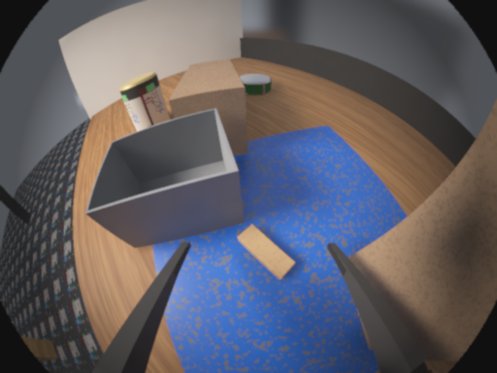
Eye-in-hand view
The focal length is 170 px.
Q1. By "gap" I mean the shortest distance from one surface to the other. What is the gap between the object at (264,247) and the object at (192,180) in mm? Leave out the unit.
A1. 10

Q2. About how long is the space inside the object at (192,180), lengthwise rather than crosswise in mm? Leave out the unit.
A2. 122

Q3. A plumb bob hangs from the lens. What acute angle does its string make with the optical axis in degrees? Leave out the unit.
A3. 37

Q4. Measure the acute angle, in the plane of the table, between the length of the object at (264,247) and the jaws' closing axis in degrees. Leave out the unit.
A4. 45

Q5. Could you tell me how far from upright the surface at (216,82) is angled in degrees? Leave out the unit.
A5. 90

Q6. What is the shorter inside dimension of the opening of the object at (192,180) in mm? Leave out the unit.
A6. 90

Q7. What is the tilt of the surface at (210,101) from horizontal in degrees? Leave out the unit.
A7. 90

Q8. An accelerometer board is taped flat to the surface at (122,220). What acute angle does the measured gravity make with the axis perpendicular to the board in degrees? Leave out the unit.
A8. 90

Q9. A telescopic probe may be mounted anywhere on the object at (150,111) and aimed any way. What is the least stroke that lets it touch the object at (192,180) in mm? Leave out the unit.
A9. 119

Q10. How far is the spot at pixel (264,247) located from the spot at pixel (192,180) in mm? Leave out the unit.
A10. 84

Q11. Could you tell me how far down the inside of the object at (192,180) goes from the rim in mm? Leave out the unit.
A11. 75

